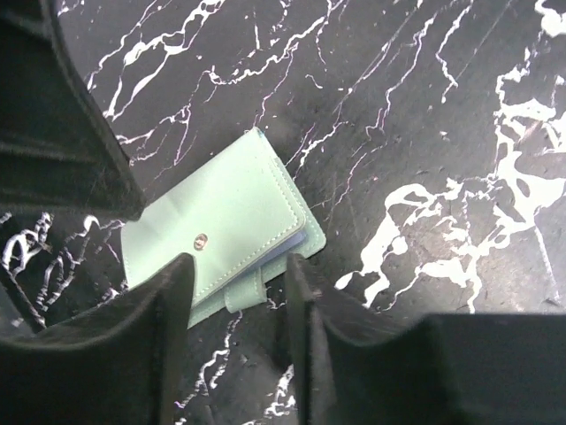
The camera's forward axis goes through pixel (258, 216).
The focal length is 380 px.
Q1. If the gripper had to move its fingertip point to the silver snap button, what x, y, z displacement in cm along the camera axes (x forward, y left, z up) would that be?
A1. [4.8, 2.1, 0.6]

